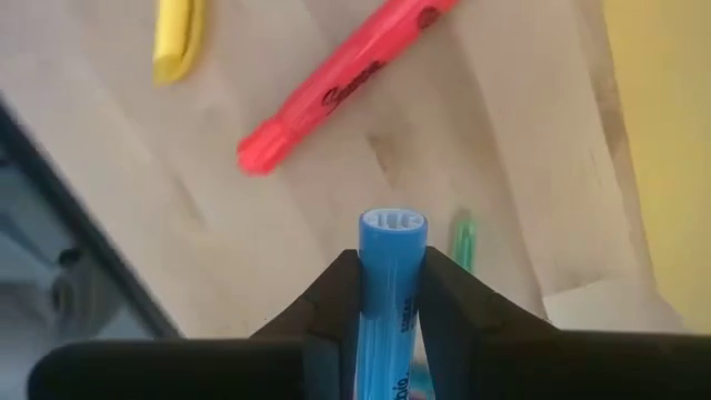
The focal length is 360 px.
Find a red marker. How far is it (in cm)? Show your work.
Pixel: (389, 32)
Endpoints: (327, 59), (354, 89)
Span in pixels = √((354 − 327)² + (89 − 59)²) = 40 px
Real span ≈ 1.5 cm
Distance = focal length × real span ÷ span in pixels = 360 × 1.5 ÷ 40 = 13.5 cm
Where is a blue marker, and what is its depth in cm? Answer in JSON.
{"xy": [393, 227], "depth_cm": 9.3}
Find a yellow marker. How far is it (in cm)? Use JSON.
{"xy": [179, 32], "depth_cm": 14.3}
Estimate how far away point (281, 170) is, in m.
0.17
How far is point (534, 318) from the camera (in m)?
0.07
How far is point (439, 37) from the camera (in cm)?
14.5
